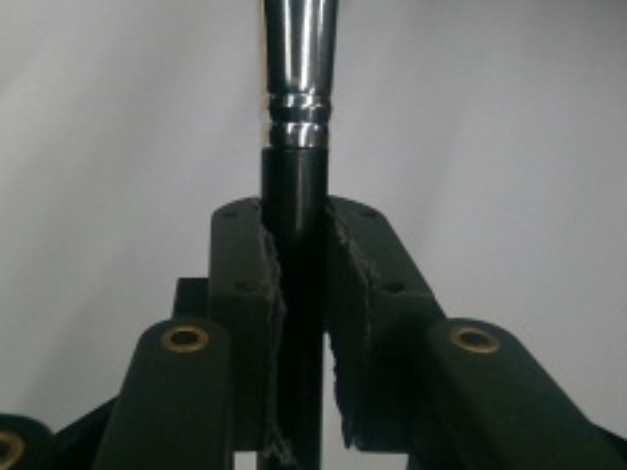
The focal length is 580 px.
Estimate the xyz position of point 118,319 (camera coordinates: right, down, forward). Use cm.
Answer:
(-6.8, 2.9, 19.6)

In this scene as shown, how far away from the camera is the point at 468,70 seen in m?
0.28

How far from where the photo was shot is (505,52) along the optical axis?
28.8cm

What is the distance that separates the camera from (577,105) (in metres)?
0.28

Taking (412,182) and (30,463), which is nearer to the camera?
(30,463)

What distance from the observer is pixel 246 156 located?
0.23 metres

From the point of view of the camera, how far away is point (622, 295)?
0.24 m

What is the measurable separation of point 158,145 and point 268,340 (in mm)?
168

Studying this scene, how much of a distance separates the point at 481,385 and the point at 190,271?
15.6 cm

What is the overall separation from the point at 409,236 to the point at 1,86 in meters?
0.18

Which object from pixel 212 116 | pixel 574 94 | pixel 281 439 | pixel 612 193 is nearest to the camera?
pixel 281 439

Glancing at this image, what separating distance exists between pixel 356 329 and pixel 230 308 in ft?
0.06

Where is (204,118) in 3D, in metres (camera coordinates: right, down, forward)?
(-0.046, -0.048, 0.237)

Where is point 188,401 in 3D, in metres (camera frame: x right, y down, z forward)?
(-0.013, 0.017, 0.060)

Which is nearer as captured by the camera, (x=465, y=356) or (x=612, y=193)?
(x=465, y=356)

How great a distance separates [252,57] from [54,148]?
0.312 ft

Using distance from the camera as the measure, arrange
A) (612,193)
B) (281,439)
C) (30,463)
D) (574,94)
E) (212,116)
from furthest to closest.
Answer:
1. (574,94)
2. (612,193)
3. (212,116)
4. (281,439)
5. (30,463)

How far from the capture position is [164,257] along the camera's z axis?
0.21 m

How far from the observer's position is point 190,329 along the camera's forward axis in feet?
0.23

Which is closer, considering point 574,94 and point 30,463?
point 30,463

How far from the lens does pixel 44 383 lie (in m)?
0.18

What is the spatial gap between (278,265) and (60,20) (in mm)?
209

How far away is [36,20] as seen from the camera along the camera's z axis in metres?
0.24
